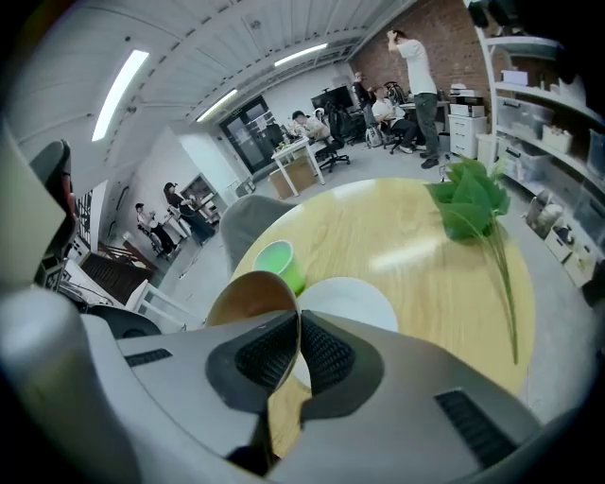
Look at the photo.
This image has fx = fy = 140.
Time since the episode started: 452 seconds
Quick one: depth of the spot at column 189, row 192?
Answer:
Maybe 3.13 meters.
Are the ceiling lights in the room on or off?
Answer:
The ceiling lights are on.
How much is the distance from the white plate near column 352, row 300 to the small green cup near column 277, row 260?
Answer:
I'd say 0.14 meters.
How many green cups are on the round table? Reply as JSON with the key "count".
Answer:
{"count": 1}
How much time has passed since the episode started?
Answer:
452 seconds
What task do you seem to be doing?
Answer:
I seem to be handling a brown, rounded dish with my gripper over a white plate.
